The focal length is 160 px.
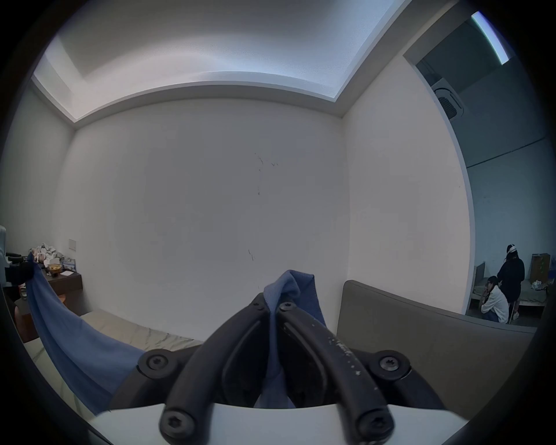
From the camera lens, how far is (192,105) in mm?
1008

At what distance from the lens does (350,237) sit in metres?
1.113

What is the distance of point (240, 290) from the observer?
0.961 m

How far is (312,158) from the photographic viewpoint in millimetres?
1133

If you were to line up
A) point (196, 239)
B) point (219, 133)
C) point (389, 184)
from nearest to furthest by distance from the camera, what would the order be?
point (389, 184)
point (196, 239)
point (219, 133)

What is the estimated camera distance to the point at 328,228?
1.098 m

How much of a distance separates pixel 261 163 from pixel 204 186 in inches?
15.94

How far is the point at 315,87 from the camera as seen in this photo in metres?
1.095

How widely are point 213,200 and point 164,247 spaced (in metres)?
0.451

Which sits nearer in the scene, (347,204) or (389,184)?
(389,184)

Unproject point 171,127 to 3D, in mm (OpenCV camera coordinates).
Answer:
(-833, -742, 963)

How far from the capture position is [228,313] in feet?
3.049

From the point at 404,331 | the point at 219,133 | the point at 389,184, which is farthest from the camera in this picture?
the point at 219,133

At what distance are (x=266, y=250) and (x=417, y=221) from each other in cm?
85.0

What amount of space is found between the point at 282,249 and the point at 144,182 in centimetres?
109.0

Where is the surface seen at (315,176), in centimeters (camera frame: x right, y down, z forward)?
(26.3, -32.7, 112.1)

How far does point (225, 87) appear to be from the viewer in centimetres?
95.6

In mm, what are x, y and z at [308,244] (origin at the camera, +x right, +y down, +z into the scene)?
(200, 145, 1064)

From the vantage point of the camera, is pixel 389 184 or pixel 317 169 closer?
pixel 389 184

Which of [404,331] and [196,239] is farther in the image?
[196,239]

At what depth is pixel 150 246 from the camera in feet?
2.879

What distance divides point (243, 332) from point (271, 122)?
1326 millimetres

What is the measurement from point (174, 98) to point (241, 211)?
120.9 cm
